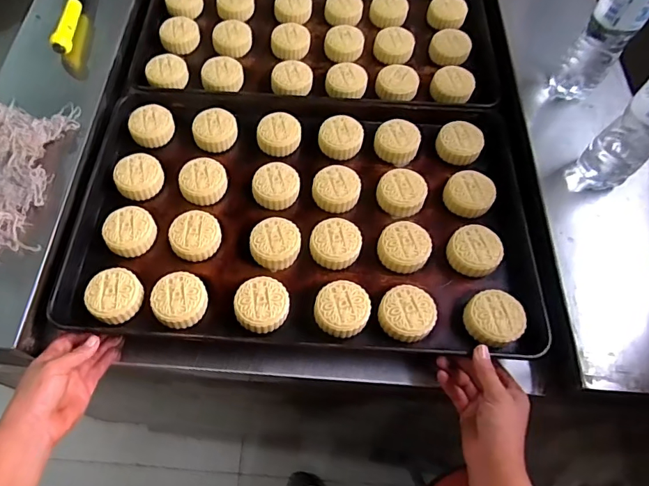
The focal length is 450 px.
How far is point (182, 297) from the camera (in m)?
0.543
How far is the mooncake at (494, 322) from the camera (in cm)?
54.4
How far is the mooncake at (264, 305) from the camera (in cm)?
55.4
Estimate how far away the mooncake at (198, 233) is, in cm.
59.8
